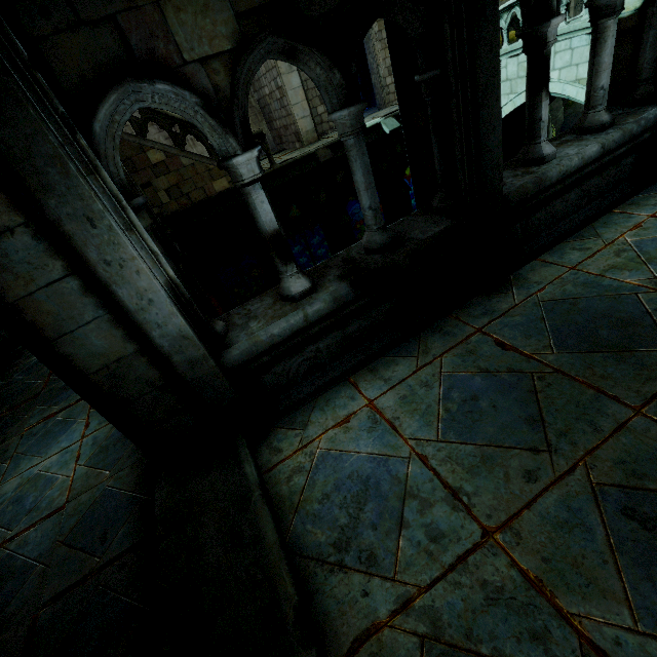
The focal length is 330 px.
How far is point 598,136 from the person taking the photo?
12.5 feet

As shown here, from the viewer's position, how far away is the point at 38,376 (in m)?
5.87

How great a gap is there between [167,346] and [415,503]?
2.10 meters

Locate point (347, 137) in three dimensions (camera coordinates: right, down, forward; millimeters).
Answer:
(158, -1588, 2725)

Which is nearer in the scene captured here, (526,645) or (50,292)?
(526,645)

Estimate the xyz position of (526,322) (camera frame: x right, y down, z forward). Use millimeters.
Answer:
(1943, -56, 3230)

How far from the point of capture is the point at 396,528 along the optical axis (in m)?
2.18

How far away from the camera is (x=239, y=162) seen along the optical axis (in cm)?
237

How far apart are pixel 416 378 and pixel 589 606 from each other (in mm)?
1812

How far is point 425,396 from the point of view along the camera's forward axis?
9.62ft

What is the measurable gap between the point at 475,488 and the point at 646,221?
13.0 feet

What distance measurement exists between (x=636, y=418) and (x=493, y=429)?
0.90m

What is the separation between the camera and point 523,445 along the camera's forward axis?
2.34m

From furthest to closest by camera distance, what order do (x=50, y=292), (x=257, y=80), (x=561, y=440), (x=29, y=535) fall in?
1. (x=257, y=80)
2. (x=29, y=535)
3. (x=561, y=440)
4. (x=50, y=292)

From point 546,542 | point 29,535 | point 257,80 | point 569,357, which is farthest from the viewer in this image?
point 257,80

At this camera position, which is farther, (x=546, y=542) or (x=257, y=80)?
(x=257, y=80)

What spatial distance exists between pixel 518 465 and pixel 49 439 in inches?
208

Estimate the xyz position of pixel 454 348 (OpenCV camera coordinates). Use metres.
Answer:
(1.25, 0.20, 3.28)

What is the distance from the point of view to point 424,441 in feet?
8.52

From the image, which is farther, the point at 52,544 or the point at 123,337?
the point at 52,544

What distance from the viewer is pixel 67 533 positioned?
292 centimetres

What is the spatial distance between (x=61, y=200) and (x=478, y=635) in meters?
3.23

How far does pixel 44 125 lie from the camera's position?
173 cm
